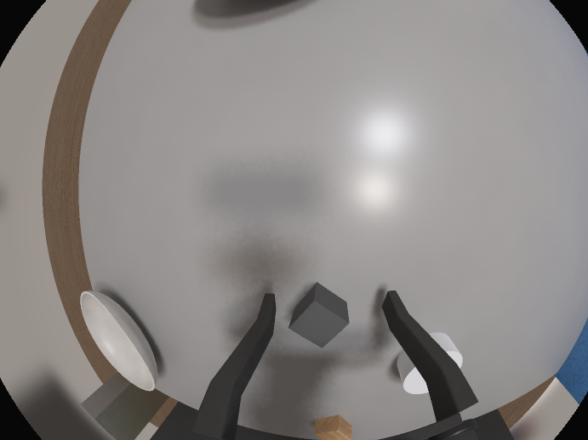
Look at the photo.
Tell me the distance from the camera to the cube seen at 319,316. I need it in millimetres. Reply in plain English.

116 mm or so.

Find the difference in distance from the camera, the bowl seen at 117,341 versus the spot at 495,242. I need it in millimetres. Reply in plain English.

That's about 89 mm.

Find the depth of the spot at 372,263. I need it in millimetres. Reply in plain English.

Depth: 133 mm.

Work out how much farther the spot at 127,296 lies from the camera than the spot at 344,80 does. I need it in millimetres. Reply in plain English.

The spot at 127,296 is 67 mm farther back.

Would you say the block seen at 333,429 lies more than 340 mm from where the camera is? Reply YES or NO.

NO

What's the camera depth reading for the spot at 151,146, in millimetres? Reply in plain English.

I'd say 151 mm.

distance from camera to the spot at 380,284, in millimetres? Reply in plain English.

It's 134 mm away.

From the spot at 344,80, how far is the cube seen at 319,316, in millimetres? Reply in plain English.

I'd say 156 mm.

